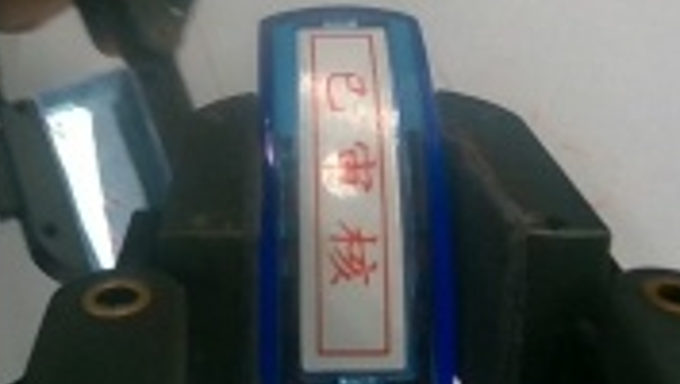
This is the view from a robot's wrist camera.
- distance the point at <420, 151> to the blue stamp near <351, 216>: 11 mm
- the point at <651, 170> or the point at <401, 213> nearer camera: the point at <401, 213>
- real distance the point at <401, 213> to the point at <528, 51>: 292 mm
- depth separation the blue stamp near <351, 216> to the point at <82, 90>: 89 mm
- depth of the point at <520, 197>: 80 mm
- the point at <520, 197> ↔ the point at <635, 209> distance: 244 mm
